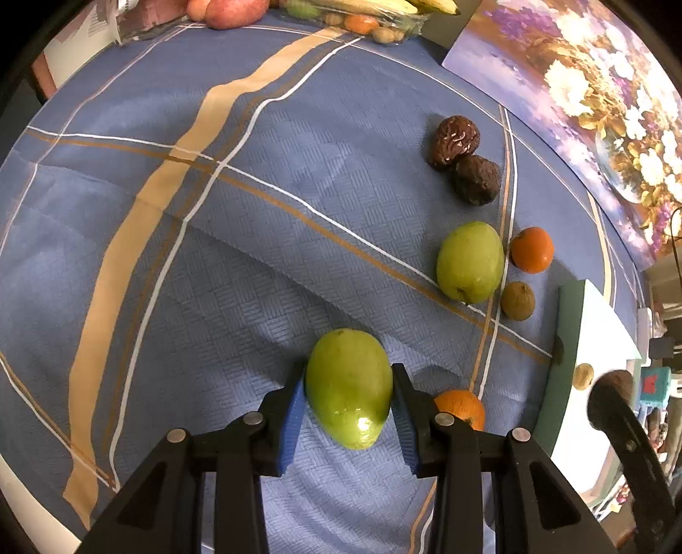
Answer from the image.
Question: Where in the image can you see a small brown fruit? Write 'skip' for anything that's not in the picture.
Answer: [517, 300]

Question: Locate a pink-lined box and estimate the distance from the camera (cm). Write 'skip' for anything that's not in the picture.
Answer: skip

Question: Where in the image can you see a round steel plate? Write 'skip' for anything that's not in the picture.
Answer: skip

